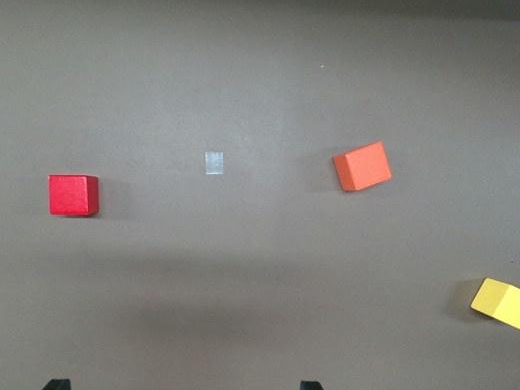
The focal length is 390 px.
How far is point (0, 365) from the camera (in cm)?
56.7
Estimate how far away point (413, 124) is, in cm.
53.2
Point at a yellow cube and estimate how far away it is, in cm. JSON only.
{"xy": [500, 304], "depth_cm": 51.7}
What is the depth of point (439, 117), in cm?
53.2
